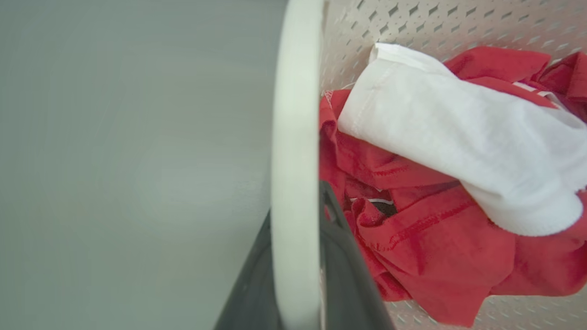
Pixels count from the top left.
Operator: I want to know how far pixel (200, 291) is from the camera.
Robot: 8.8 inches
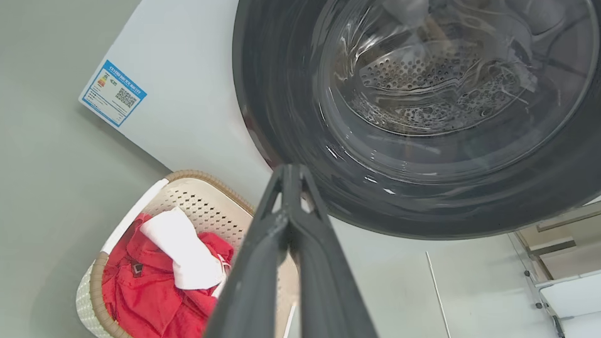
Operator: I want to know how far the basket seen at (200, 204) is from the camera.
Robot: 18.9 inches
